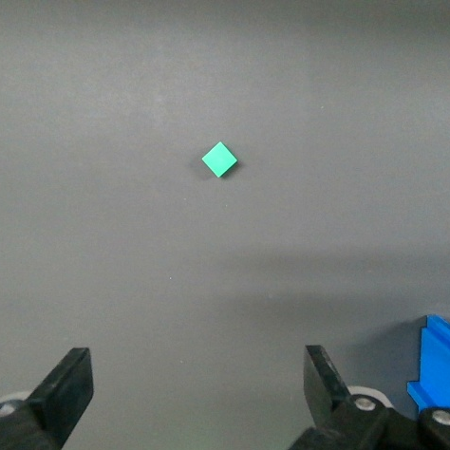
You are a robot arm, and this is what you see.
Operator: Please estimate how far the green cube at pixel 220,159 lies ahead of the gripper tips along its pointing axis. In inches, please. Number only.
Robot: 14.7
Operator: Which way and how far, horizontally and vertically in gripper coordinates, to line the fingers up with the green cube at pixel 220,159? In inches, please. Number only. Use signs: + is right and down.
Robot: 0.3, -5.3
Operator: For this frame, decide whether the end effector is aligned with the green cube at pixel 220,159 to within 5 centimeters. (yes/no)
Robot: no
